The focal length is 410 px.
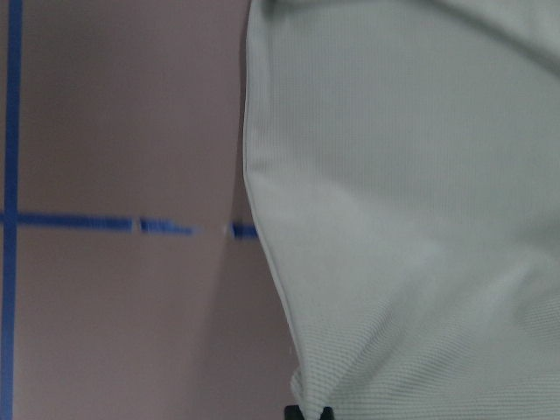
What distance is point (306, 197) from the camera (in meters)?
0.324

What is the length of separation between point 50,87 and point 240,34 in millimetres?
158

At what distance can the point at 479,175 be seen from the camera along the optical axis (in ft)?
1.123

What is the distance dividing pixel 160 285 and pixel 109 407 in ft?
0.352

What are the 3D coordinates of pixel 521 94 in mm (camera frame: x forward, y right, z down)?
(345, 205, -100)

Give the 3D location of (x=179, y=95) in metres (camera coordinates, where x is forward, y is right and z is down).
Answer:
(0.332, -0.082, -0.095)

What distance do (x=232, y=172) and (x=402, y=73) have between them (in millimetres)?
165

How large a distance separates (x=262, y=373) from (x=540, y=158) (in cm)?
29.7

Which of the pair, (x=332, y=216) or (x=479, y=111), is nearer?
(x=332, y=216)

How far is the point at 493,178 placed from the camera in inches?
13.51

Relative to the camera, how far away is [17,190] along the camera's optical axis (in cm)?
32.2

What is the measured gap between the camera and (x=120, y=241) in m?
0.330

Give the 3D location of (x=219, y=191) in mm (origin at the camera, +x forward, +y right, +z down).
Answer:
(334, -50, -17)

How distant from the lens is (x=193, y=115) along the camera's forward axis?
1.092 ft

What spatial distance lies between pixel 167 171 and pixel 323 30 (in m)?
0.173

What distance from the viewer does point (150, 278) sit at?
1.088 ft

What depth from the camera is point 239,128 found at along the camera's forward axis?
334mm

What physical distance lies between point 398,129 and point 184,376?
0.270 metres

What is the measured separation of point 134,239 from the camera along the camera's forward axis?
0.330 metres
